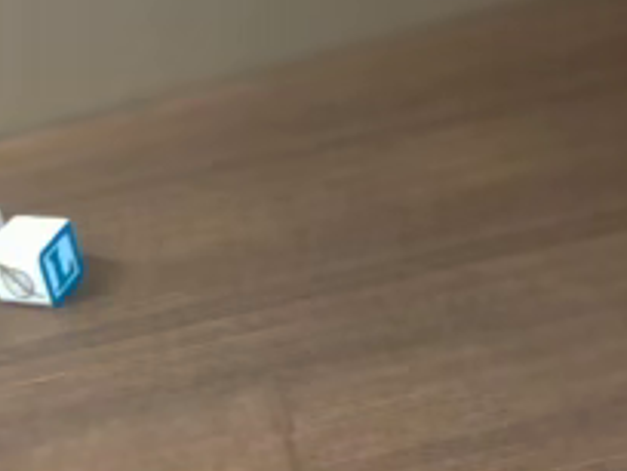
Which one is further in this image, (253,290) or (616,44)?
(616,44)

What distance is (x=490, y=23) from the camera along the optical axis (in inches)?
25.02

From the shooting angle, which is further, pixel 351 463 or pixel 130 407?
pixel 130 407

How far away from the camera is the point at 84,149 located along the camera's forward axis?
57.5 centimetres

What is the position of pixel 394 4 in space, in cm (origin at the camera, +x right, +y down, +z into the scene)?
(4.8, -14.4, 63.6)

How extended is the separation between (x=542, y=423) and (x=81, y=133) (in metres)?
0.34

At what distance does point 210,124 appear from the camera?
0.58 meters

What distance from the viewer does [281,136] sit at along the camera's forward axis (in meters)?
0.55

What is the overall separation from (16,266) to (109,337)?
0.06 m

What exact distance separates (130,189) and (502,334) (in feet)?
0.71

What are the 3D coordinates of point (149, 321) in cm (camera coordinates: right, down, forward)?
(-7.1, 3.7, 42.7)

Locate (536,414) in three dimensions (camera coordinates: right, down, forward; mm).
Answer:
(71, 58, 358)

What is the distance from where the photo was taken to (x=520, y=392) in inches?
14.43

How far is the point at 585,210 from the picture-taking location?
17.84 inches

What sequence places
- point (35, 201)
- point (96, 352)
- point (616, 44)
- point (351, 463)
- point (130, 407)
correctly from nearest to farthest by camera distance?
point (351, 463) → point (130, 407) → point (96, 352) → point (35, 201) → point (616, 44)

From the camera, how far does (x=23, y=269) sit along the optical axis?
1.424 feet

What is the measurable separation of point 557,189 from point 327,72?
188 millimetres

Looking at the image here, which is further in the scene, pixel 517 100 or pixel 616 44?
pixel 616 44

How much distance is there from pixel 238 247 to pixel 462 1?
270 millimetres

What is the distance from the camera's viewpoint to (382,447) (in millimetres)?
352

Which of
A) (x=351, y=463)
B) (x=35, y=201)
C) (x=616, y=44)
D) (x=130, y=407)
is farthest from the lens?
(x=616, y=44)

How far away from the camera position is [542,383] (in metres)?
0.37

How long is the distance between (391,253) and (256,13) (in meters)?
0.23
